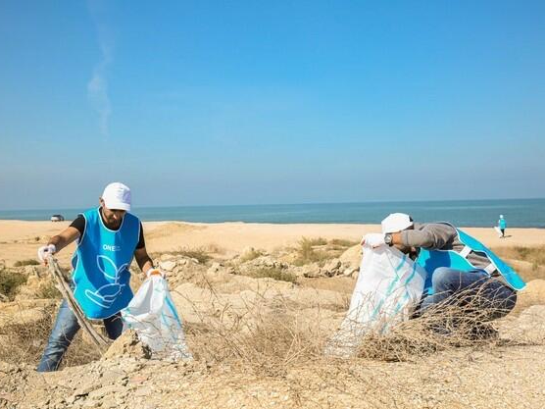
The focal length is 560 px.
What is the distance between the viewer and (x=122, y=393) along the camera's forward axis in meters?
2.86

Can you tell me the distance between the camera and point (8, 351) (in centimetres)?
466

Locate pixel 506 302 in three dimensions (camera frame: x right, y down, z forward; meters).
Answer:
(1.67, 0.70, 4.04)

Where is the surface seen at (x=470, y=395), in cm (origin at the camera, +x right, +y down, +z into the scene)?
(101, 97, 285)

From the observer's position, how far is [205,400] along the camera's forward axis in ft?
8.89

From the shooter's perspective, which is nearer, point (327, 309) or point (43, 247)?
point (43, 247)

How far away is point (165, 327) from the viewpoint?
12.6ft

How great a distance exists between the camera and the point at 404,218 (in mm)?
4064

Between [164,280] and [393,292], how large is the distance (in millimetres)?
1592

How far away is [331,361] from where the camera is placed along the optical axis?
10.2 ft

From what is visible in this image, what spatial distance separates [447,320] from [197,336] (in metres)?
1.56

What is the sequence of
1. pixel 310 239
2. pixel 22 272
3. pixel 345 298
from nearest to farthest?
pixel 345 298
pixel 22 272
pixel 310 239

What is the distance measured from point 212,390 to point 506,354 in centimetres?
202

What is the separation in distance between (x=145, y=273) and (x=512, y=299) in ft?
8.75

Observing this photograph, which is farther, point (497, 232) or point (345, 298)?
point (497, 232)

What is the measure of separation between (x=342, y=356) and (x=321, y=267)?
8623 millimetres

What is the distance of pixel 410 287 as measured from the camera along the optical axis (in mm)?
3898

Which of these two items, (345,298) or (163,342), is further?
(345,298)

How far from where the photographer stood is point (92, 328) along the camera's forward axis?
3.60 meters

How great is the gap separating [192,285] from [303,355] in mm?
5938

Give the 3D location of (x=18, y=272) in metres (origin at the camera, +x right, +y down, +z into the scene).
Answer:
(-4.66, 1.24, 10.24)

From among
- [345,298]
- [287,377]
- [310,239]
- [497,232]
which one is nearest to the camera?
[287,377]

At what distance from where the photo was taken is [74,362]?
419 centimetres
